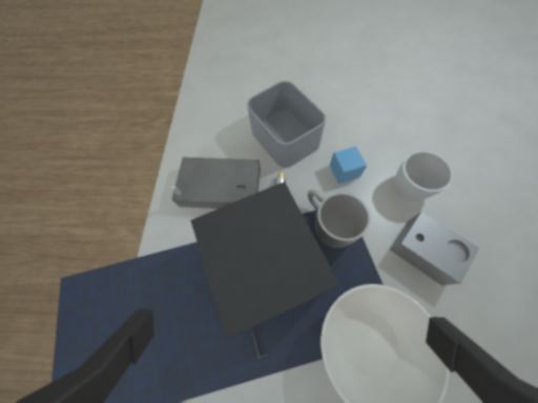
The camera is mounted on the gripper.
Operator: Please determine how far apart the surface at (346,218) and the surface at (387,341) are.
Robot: 18cm
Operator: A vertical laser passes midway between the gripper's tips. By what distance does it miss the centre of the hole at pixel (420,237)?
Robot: 22cm
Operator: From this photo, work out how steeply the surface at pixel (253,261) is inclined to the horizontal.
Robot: 0°
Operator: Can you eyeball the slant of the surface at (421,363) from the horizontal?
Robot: 55°
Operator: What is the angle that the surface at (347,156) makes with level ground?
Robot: 0°
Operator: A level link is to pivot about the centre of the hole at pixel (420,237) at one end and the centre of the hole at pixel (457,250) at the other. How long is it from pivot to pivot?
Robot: 5cm
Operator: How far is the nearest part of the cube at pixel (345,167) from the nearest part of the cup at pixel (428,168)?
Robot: 5cm
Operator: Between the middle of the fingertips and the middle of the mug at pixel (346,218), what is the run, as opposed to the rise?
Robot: 15cm
